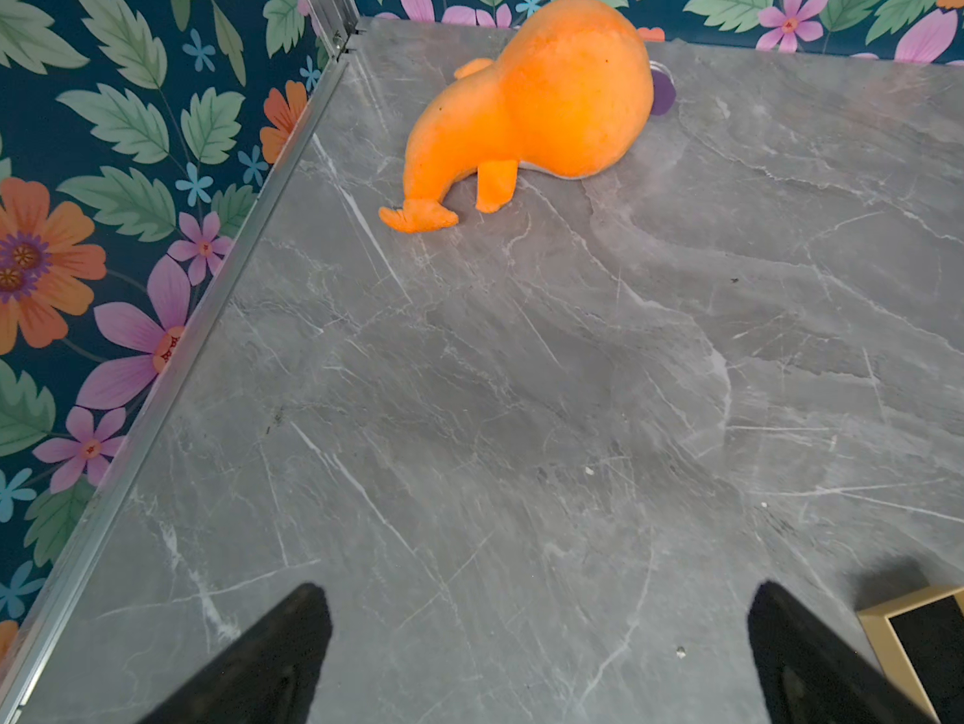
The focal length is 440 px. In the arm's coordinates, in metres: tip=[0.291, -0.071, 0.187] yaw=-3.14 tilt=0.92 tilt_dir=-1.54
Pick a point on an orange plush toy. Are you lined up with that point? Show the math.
Orange plush toy: pixel (548, 110)
Spot straight below the gripper: (557, 590)
Offset right in the image ~ -0.003 m
Offset up in the image ~ 0.280 m
Image right, in the arm's axes = (cos(yaw), sin(yaw)) = (cos(-3.14), sin(-3.14)) = (-1.000, -0.002)
Image up, in the arm's axes = (-sin(yaw), cos(yaw)) = (0.002, -1.000)
Move = offset right * image right + offset up * image up = -0.003 * (-1.000, -0.002) + 0.280 * (0.002, -1.000) = (0.004, -0.280) m
Target = tip + move = (0.291, -0.071) + (0.004, -0.280) = (0.295, -0.351) m
Distance to move = sqrt(0.004**2 + (-0.280)**2) = 0.280 m
Lined up (within 0.02 m)? 0.280 >= 0.02, so no
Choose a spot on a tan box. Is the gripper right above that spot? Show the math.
Tan box: pixel (876, 619)
Spot straight below the gripper: (557, 590)
Offset right in the image ~ 0.169 m
Offset up in the image ~ -0.012 m
Image right, in the arm's axes = (cos(yaw), sin(yaw)) = (cos(-3.14), sin(-3.14)) = (-1.000, -0.002)
Image up, in the arm's axes = (-sin(yaw), cos(yaw)) = (0.002, -1.000)
Move = offset right * image right + offset up * image up = 0.169 * (-1.000, -0.002) + (-0.012) * (0.002, -1.000) = (-0.169, 0.012) m
Target = tip + move = (0.291, -0.071) + (-0.169, 0.012) = (0.122, -0.059) m
Distance to move = sqrt((-0.169)**2 + 0.012**2) = 0.169 m
Lined up (within 0.02 m)? 0.169 >= 0.02, so no
